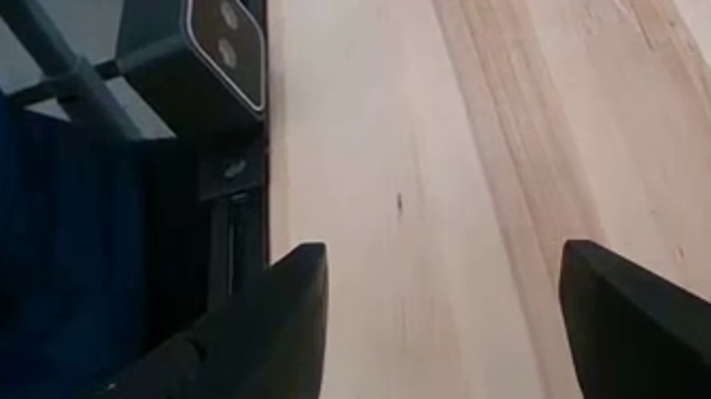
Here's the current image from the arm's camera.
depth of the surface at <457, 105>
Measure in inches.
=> Roughly 8.7 inches.
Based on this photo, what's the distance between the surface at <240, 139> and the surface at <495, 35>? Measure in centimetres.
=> Roughly 9.4 centimetres.
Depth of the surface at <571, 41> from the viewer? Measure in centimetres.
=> Roughly 21.8 centimetres.
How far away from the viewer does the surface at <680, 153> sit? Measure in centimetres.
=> Roughly 18.6 centimetres.
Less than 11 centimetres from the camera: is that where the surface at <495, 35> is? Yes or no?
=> No.
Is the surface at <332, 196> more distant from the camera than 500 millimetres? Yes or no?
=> No.
